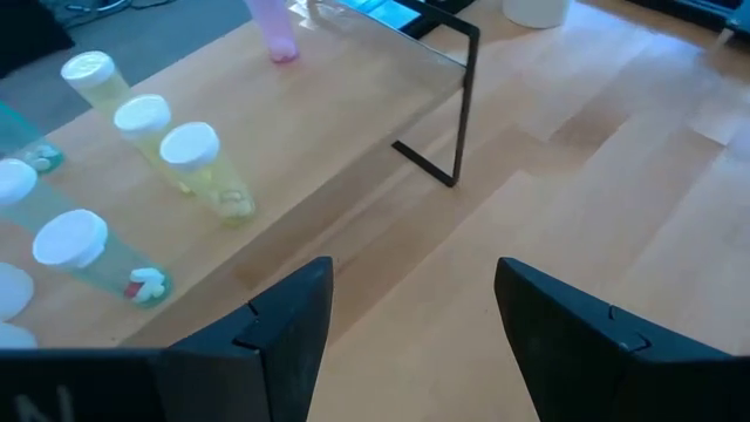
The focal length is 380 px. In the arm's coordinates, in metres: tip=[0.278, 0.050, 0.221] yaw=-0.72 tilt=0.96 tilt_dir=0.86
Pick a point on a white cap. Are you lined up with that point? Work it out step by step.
White cap: pixel (72, 238)
Going straight down, the gripper lands at: (399, 406)
Error right in the image ≈ -0.143 m
Error up in the image ≈ 0.037 m
Image right, in the arm's axes = (cos(yaw), sin(yaw)) = (cos(-0.72), sin(-0.72)) = (0.752, -0.659)
Image up, in the arm's axes = (-sin(yaw), cos(yaw)) = (0.659, 0.752)
Move = error right × image right + error up × image up = -0.143 × (0.752, -0.659) + 0.037 × (0.659, 0.752) = (-0.083, 0.122) m
Goal = tip + move = (0.278, 0.050) + (-0.083, 0.122) = (0.195, 0.172) m
Length of the move = √((-0.083)² + 0.122²) = 0.148 m
Lined up (within 0.02 m)? 0.148 ≥ 0.02, so no
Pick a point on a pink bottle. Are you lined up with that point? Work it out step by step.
Pink bottle: pixel (283, 54)
Going straight down, the gripper lands at: (399, 406)
Error right in the image ≈ -0.089 m
Error up in the image ≈ 0.233 m
Image right, in the arm's axes = (cos(yaw), sin(yaw)) = (cos(-0.72), sin(-0.72)) = (0.752, -0.659)
Image up, in the arm's axes = (-sin(yaw), cos(yaw)) = (0.659, 0.752)
Move = error right × image right + error up × image up = -0.089 × (0.752, -0.659) + 0.233 × (0.659, 0.752) = (0.087, 0.234) m
Goal = tip + move = (0.278, 0.050) + (0.087, 0.234) = (0.365, 0.284) m
Length of the move = √(0.087² + 0.234²) = 0.250 m
Lined up (within 0.02 m)? 0.250 ≥ 0.02, so no
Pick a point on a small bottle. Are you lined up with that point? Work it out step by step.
Small bottle: pixel (191, 152)
Going straight down, the gripper lands at: (399, 406)
Error right in the image ≈ -0.100 m
Error up in the image ≈ 0.080 m
Image right, in the arm's axes = (cos(yaw), sin(yaw)) = (cos(-0.72), sin(-0.72)) = (0.752, -0.659)
Image up, in the arm's axes = (-sin(yaw), cos(yaw)) = (0.659, 0.752)
Move = error right × image right + error up × image up = -0.100 × (0.752, -0.659) + 0.080 × (0.659, 0.752) = (-0.022, 0.126) m
Goal = tip + move = (0.278, 0.050) + (-0.022, 0.126) = (0.256, 0.176) m
Length of the move = √((-0.022)² + 0.126²) = 0.128 m
Lined up (within 0.02 m)? 0.128 ≥ 0.02, so no
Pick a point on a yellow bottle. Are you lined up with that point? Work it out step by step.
Yellow bottle: pixel (89, 72)
Going straight down, the gripper lands at: (399, 406)
Error right in the image ≈ -0.182 m
Error up in the image ≈ 0.149 m
Image right, in the arm's axes = (cos(yaw), sin(yaw)) = (cos(-0.72), sin(-0.72)) = (0.752, -0.659)
Image up, in the arm's axes = (-sin(yaw), cos(yaw)) = (0.659, 0.752)
Move = error right × image right + error up × image up = -0.182 × (0.752, -0.659) + 0.149 × (0.659, 0.752) = (-0.039, 0.232) m
Goal = tip + move = (0.278, 0.050) + (-0.039, 0.232) = (0.239, 0.282) m
Length of the move = √((-0.039)² + 0.232²) = 0.235 m
Lined up (within 0.02 m)? 0.235 ≥ 0.02, so no
